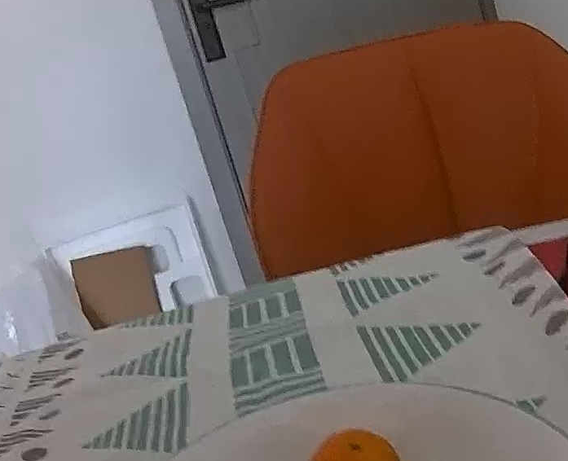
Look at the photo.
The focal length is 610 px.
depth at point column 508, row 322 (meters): 0.35
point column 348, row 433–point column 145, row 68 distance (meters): 1.51
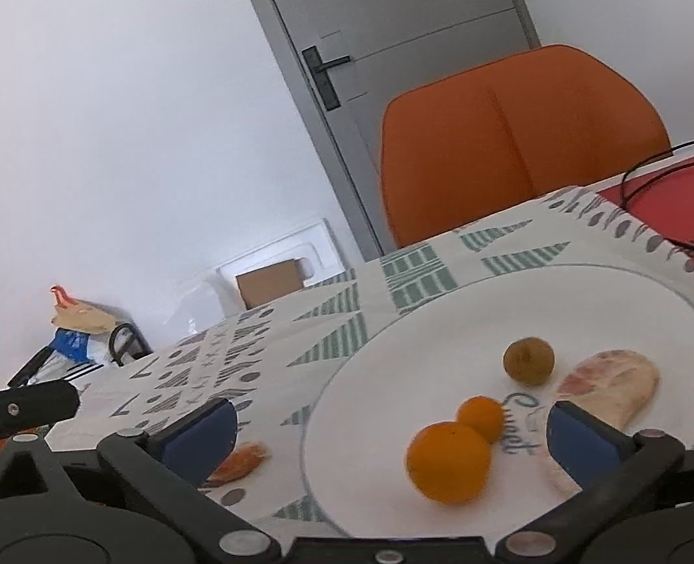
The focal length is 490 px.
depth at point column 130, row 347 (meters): 1.85
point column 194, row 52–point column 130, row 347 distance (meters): 1.17
